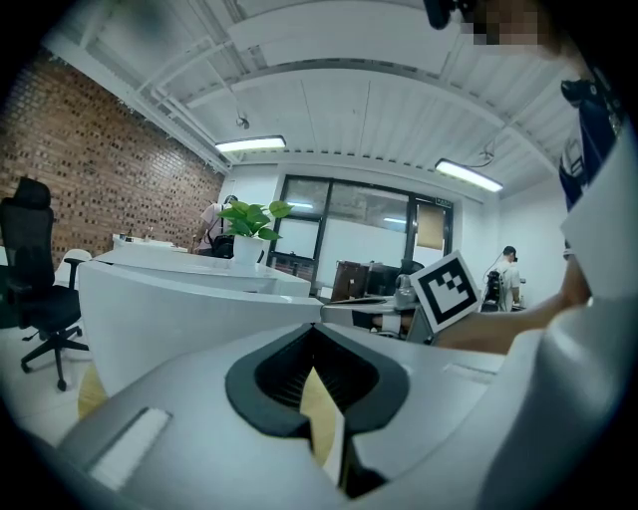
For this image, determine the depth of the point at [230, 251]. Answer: Around 61.4in.
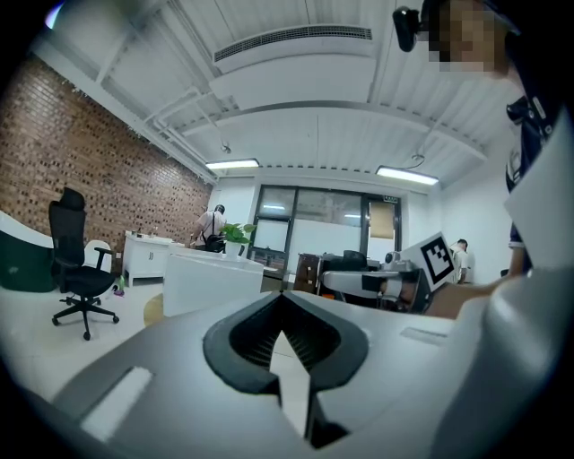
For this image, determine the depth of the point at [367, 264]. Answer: Around 53.9in.
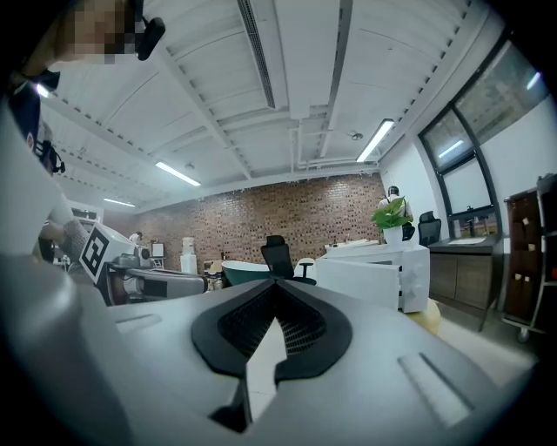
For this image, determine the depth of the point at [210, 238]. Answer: Around 127.2in.
